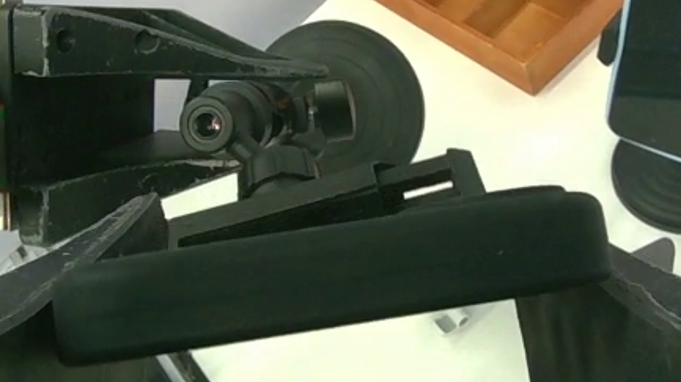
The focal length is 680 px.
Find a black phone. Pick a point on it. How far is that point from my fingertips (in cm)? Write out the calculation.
Where the fingertips would meet: at (336, 209), depth: about 15.0 cm
Black phone: at (326, 274), depth: about 8.5 cm
Ahead = object depth - fingertip depth = 8.5 - 15.0 = -6.5 cm
Right of the fingertips: about -0.1 cm
Down from the fingertips: about 0.1 cm
Straight-line distance = sqrt(ahead^2 + right^2 + down^2) = sqrt((-6.5)^2 + (-0.1)^2 + 0.1^2) = 6.5 cm
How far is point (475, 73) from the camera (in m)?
0.675
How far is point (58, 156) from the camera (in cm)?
23.3
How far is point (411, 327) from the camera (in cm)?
55.1
